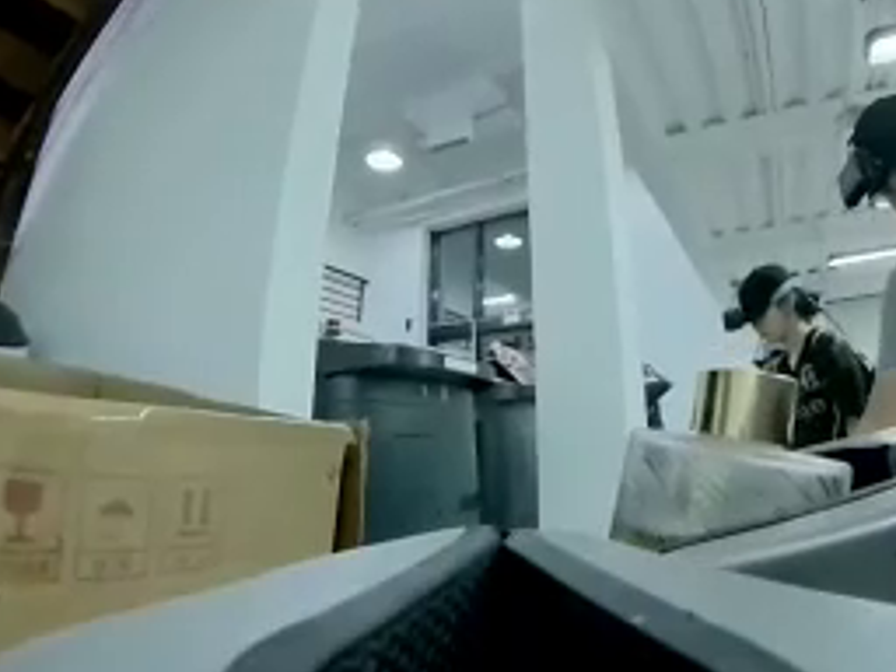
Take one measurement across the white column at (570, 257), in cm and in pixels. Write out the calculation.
True size ≈ 24.9 cm
Endpoints: (534, 259), (625, 255)
Size in pixels = sqrt((625 - 534)^2 + (259 - 255)^2) = 91 px
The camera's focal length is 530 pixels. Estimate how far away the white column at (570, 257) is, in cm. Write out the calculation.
Depth = focal length * true size / size in pixels = 530 * 24.9 / 91 = 145.0 cm
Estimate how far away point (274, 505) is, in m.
0.387
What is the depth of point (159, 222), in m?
0.901
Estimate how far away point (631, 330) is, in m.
1.363
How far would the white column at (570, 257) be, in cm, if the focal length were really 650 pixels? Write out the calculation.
Depth = focal length * true size / size in pixels = 650 * 24.9 / 91 = 177.9 cm
